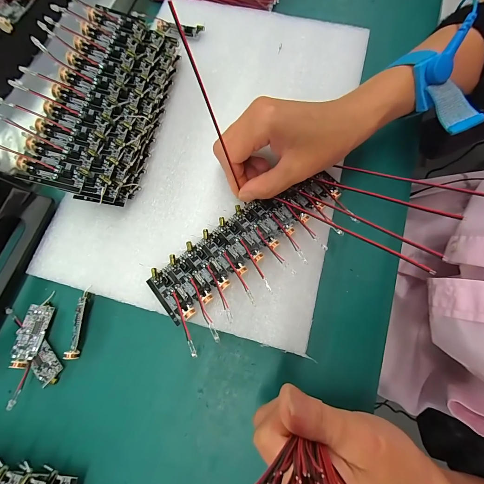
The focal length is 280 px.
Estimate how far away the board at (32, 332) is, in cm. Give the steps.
Endpoints: (43, 304), (17, 368)
Actual size ≈ 5.0 cm
Apparent size = √((43 - 17)² + (368 - 304)²) = 69 px
Distance from the camera = focal length · actual size / apparent size = 280 · 5.0 / 69 = 20.3 cm
